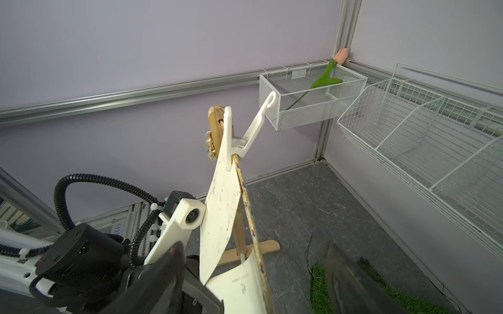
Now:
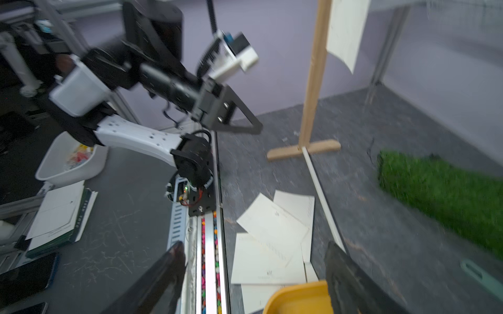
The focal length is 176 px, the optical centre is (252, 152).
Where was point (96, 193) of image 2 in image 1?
out of view
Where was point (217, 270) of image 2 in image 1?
out of view
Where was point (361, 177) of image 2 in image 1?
[297, 291]
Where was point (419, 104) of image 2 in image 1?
[354, 188]
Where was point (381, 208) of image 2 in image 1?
out of view
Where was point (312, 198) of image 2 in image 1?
out of view
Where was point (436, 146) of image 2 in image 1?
[366, 245]
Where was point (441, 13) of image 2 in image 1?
[359, 118]
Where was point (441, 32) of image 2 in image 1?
[361, 132]
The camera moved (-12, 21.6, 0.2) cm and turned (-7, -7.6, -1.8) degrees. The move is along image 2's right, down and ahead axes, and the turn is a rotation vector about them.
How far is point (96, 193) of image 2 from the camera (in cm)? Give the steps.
In image 1: out of view, so can't triangulate
Depth ≈ 53.5 cm
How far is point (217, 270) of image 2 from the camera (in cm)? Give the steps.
In image 1: out of view, so can't triangulate
Depth ≈ 37.0 cm
